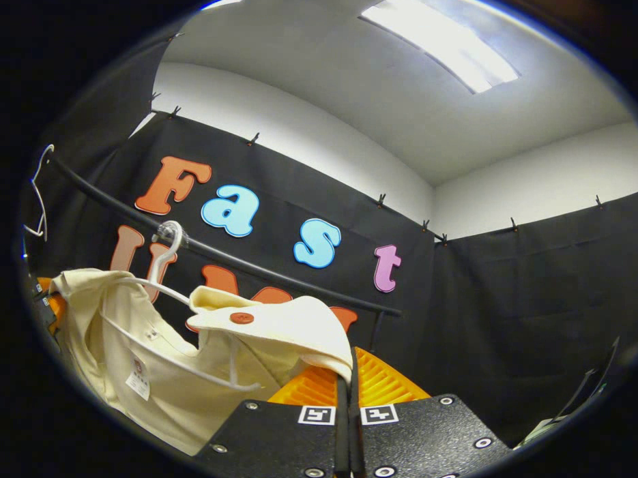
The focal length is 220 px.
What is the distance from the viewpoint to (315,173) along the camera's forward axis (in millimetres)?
1158

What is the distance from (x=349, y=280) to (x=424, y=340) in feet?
2.273

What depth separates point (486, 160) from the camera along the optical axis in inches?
69.41

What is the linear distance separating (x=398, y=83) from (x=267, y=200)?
1.746 meters

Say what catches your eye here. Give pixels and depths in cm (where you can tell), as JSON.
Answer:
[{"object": "empty hanger", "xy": [41, 198]}, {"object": "rail", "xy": [227, 258], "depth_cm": 30.2}, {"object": "white hanger", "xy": [155, 270]}]

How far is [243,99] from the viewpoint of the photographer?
1405 mm

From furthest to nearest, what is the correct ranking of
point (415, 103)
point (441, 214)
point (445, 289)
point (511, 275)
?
point (441, 214) > point (415, 103) > point (445, 289) > point (511, 275)

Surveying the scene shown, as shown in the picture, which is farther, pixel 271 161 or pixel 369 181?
pixel 369 181

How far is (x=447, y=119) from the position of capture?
1566 millimetres

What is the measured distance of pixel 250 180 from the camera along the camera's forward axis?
3.213 feet

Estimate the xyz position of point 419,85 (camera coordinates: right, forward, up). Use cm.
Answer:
(85.4, 134.8, 159.8)

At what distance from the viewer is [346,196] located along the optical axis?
3.897ft

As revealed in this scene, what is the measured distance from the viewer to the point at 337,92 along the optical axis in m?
1.721

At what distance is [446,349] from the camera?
959 mm

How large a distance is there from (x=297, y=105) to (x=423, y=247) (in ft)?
5.924

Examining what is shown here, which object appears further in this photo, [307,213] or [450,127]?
[450,127]

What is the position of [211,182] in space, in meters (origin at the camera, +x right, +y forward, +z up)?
(-0.498, 0.893, 0.295)

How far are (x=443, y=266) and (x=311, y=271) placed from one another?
892 millimetres
